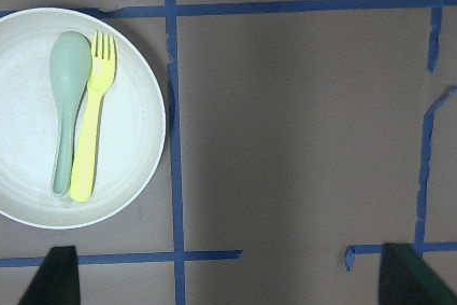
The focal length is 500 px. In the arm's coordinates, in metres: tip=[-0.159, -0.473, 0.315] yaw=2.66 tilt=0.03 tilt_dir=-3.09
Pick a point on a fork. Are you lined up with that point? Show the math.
Fork: at (102, 74)
Going straight down, the gripper lands at: (201, 112)
Error right in the picture ≈ -0.087 m
Error up in the picture ≈ 0.038 m
Picture right, in the arm's axes = (cos(yaw), sin(yaw)) = (cos(2.66), sin(2.66)) = (-0.886, 0.463)
Picture up, in the arm's axes = (-sin(yaw), cos(yaw)) = (-0.463, -0.886)
Move = error right × picture right + error up × picture up = -0.087 × (-0.886, 0.463) + 0.038 × (-0.463, -0.886) = (0.059, -0.074) m
Target = tip + move = (-0.159, -0.473) + (0.059, -0.074) = (-0.100, -0.547) m
Distance to move = √(0.059² + (-0.074)²) = 0.095 m
Lined up (within 0.02 m)? 0.095 ≥ 0.02, so no
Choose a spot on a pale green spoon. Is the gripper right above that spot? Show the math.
Pale green spoon: at (71, 58)
Going straight down, the gripper lands at: (201, 112)
Error right in the picture ≈ -0.115 m
Error up in the picture ≈ 0.053 m
Picture right, in the arm's axes = (cos(yaw), sin(yaw)) = (cos(2.66), sin(2.66)) = (-0.886, 0.463)
Picture up, in the arm's axes = (-sin(yaw), cos(yaw)) = (-0.463, -0.886)
Move = error right × picture right + error up × picture up = -0.115 × (-0.886, 0.463) + 0.053 × (-0.463, -0.886) = (0.077, -0.100) m
Target = tip + move = (-0.159, -0.473) + (0.077, -0.100) = (-0.082, -0.573) m
Distance to move = √(0.077² + (-0.100)²) = 0.126 m
Lined up (within 0.02 m)? 0.126 ≥ 0.02, so no
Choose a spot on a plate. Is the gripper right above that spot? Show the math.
Plate: at (0, 125)
Going straight down, the gripper lands at: (201, 112)
Error right in the picture ≈ -0.189 m
Error up in the picture ≈ -0.009 m
Picture right, in the arm's axes = (cos(yaw), sin(yaw)) = (cos(2.66), sin(2.66)) = (-0.886, 0.463)
Picture up, in the arm's axes = (-sin(yaw), cos(yaw)) = (-0.463, -0.886)
Move = error right × picture right + error up × picture up = -0.189 × (-0.886, 0.463) + (-0.009) × (-0.463, -0.886) = (0.172, -0.080) m
Target = tip + move = (-0.159, -0.473) + (0.172, -0.080) = (0.013, -0.553) m
Distance to move = √(0.172² + (-0.080)²) = 0.190 m
Lined up (within 0.02 m)? 0.190 ≥ 0.02, so no
